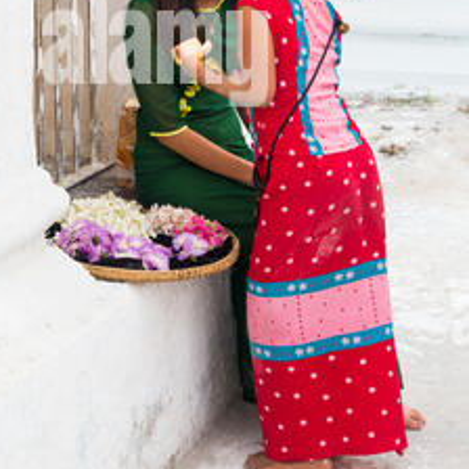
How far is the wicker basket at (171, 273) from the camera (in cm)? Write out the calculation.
Opposite edges: (91, 277), (239, 246)
Real span: about 38.5 cm
Span in pixels = sqrt((239 - 91)^2 + (277 - 246)^2) = 151 px
Focal length: about 1340 px
Depth = focal length * real span / span in pixels = 1340 * 38.5 / 151 = 341.7 cm
